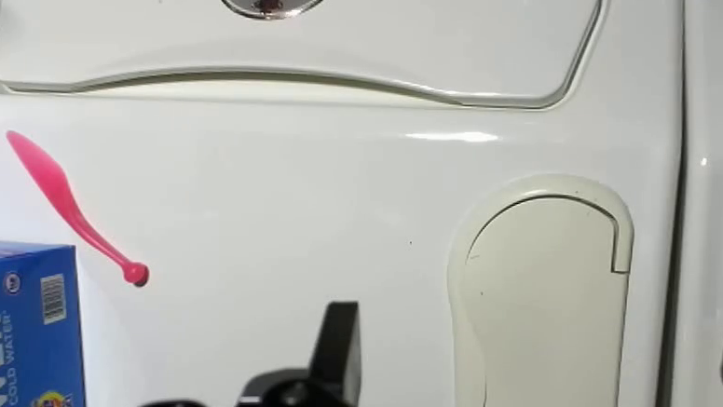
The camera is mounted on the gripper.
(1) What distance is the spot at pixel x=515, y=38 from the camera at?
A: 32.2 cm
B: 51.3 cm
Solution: B
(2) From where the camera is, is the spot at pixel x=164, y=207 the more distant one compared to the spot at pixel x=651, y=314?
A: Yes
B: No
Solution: A
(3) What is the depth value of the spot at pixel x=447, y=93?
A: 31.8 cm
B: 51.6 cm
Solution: B
